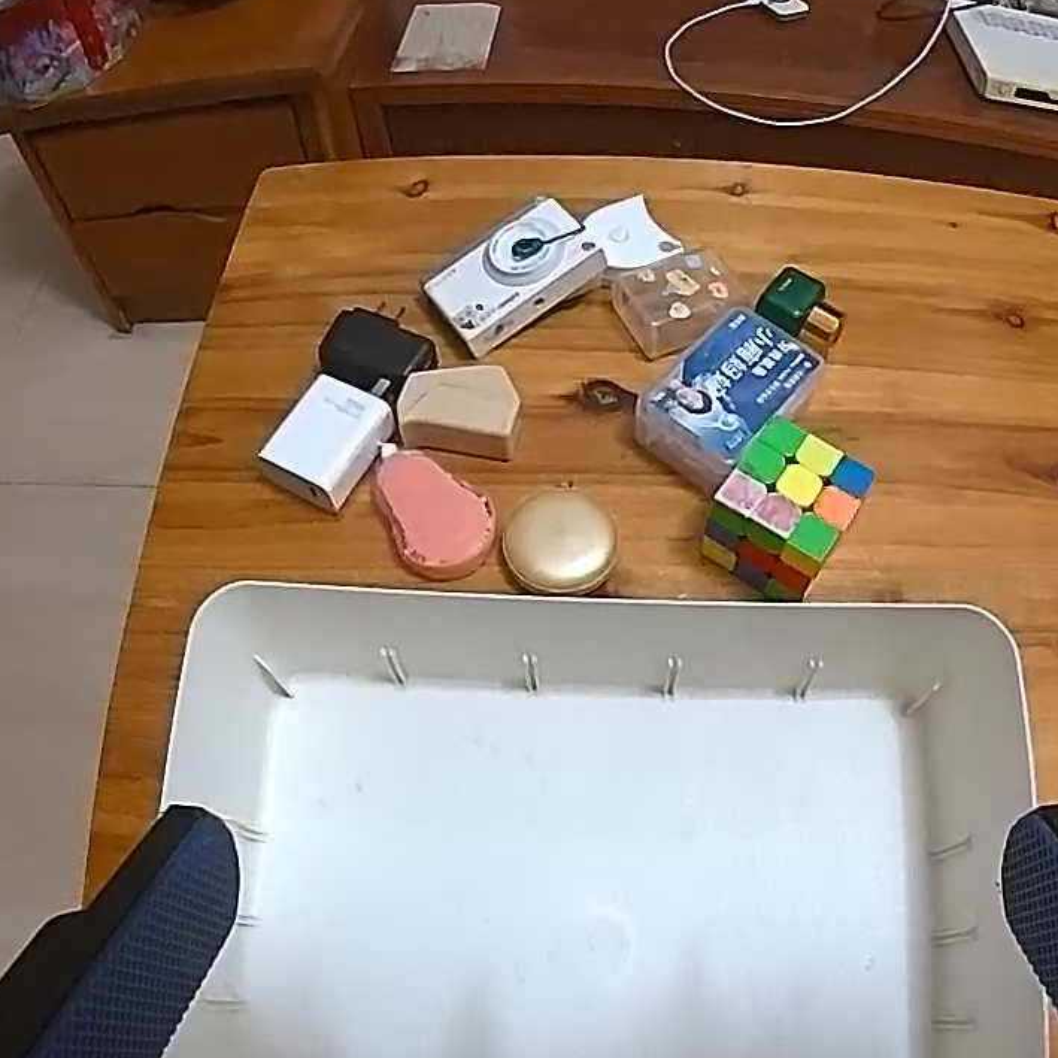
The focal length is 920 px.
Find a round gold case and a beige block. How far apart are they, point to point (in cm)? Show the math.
Round gold case: pixel (561, 540), depth: about 40.9 cm
Beige block: pixel (464, 411), depth: about 43.0 cm
Difference across the image: about 7.8 cm
Depth difference = 43.0 - 40.9 = 2.1 cm
Total distance = sqrt(difference across the image^2 + depth difference^2) = sqrt(7.8^2 + 2.1^2) = 8.1 cm
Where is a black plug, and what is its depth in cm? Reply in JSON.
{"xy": [372, 351], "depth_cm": 44.6}
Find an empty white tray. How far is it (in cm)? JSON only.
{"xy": [611, 615], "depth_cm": 33.1}
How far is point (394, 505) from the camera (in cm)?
41.8
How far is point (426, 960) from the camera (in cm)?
34.0
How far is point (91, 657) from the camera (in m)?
1.056
